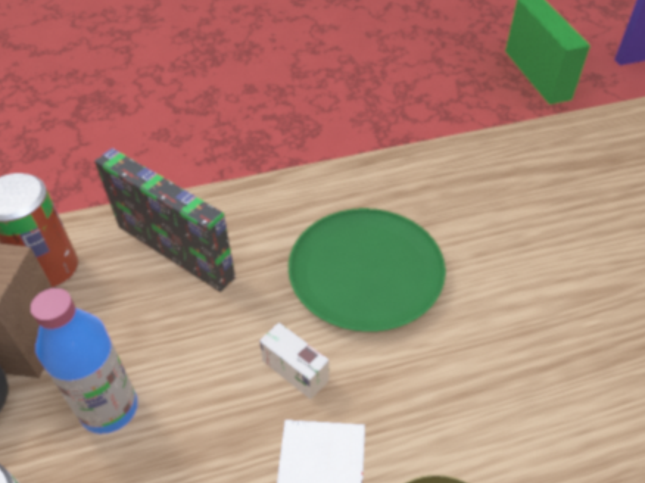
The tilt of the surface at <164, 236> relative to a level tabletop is 90°.
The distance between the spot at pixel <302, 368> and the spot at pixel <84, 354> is 0.197m.
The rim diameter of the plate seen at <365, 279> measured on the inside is 0.172m.
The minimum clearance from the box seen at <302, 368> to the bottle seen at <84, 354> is 0.127m.
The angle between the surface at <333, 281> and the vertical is 90°.
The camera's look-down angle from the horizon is 49°.
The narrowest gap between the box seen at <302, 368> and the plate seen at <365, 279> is 0.044m.
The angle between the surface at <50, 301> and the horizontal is 0°.
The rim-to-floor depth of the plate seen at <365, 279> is 0.011m.
